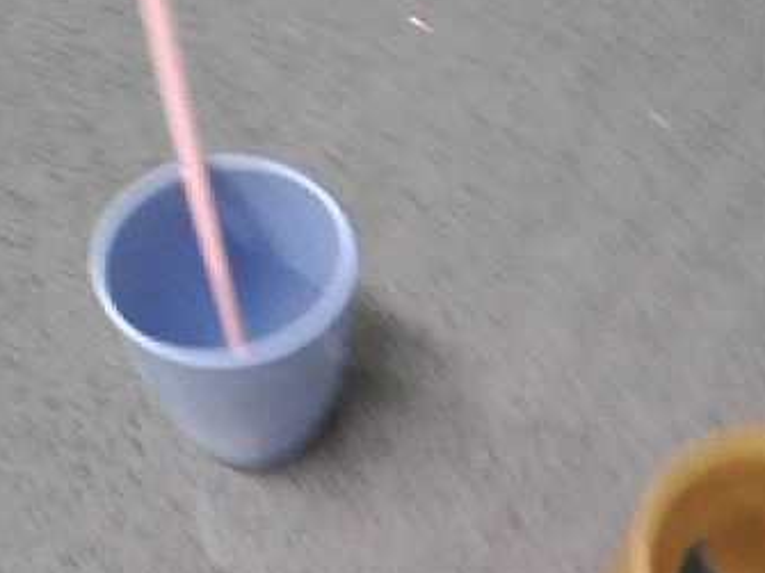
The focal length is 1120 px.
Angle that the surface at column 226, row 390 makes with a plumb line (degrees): 7°
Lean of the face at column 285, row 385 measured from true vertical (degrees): 7°
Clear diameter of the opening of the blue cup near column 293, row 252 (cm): 7.1 centimetres
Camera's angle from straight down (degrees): 34°
